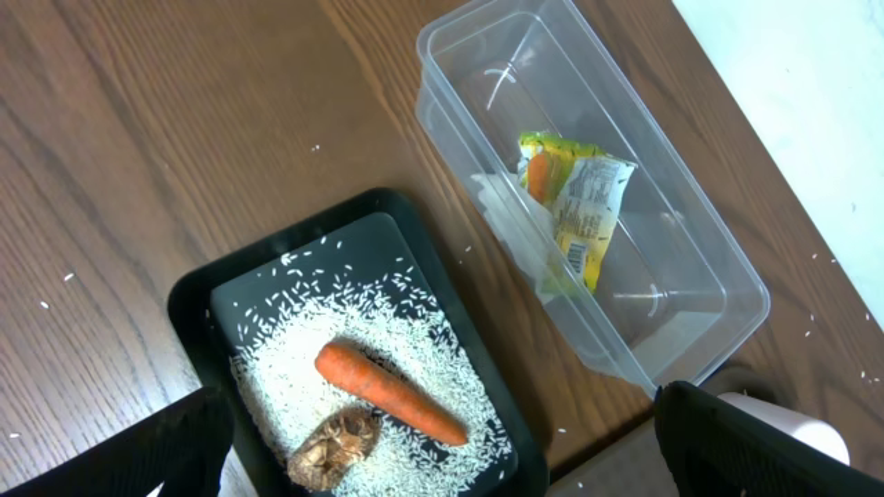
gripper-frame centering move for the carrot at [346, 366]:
left 7.3 centimeters, then down 15.2 centimeters
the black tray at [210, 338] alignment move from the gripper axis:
left 17.6 centimeters, then down 13.7 centimeters
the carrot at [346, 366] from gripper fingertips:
25.3 centimeters
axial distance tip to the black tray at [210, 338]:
20.1 centimeters
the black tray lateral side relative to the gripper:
left
